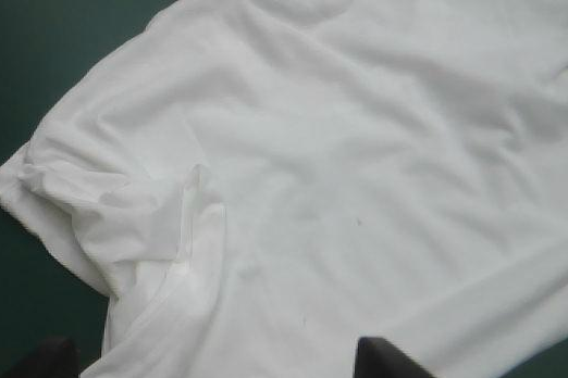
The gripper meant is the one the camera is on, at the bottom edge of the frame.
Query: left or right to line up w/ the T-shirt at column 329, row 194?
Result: It's right for the T-shirt at column 329, row 194.
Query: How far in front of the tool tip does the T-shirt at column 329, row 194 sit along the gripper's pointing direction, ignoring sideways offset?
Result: 0.205 meters from the fingertips.
